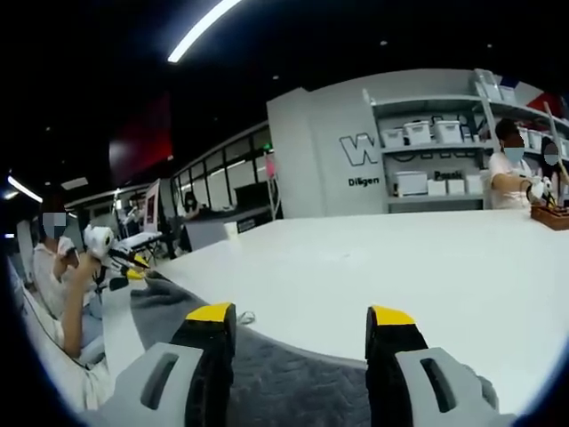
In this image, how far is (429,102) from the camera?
1.448 meters

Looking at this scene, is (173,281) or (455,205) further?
(455,205)

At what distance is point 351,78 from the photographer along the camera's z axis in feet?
7.338

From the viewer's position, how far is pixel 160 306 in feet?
1.017

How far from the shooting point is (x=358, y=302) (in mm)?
295

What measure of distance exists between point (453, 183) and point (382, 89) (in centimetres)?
167.5

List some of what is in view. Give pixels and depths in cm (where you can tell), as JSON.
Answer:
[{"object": "small scrap", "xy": [244, 317], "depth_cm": 29.7}, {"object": "towel", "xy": [293, 382], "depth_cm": 15.0}, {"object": "brown tray", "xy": [553, 213]}]

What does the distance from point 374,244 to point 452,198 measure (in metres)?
1.809

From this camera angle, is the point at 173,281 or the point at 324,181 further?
the point at 324,181

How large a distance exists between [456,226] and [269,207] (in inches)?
108.34

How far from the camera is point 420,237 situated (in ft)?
1.719

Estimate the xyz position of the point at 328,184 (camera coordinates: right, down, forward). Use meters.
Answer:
(0.494, -0.578, 2.830)

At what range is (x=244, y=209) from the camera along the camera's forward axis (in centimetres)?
297.2

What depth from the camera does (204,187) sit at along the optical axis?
16.675 ft

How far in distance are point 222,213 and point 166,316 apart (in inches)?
103.00

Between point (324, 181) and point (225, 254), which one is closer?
point (225, 254)

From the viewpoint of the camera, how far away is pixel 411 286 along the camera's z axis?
0.297m

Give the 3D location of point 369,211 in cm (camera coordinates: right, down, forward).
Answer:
(107.0, -16.0, 261.6)
